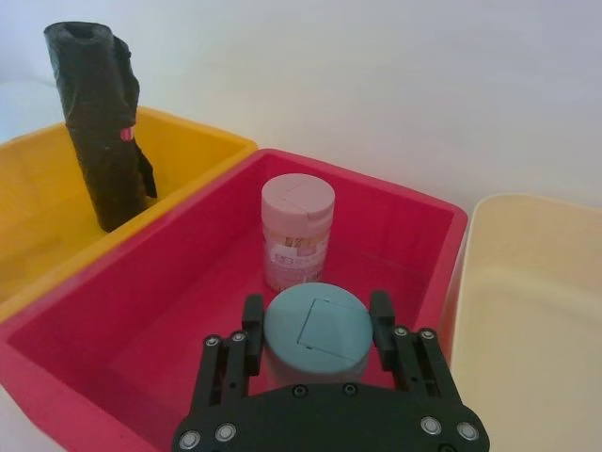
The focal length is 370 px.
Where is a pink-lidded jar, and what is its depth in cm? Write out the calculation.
Position in the image: (296, 231)
Edges: (263, 232), (330, 232)
Apparent size = 330 - 263 = 67 px
Actual size: about 4.6 cm
Depth = focal length * actual size / apparent size = 370 * 4.6 / 67 = 25.4 cm
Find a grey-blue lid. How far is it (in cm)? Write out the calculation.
Position in the image: (317, 330)
Edges: (263, 324), (372, 334)
Apparent size = sqrt((372 - 263)^2 + (334 - 324)^2) = 109 px
Actual size: about 4.8 cm
Depth = focal length * actual size / apparent size = 370 * 4.8 / 109 = 16.3 cm
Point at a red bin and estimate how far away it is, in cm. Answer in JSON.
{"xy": [188, 282], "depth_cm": 27.6}
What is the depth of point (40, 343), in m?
0.181
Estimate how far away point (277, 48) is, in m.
0.376
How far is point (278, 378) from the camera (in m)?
0.162
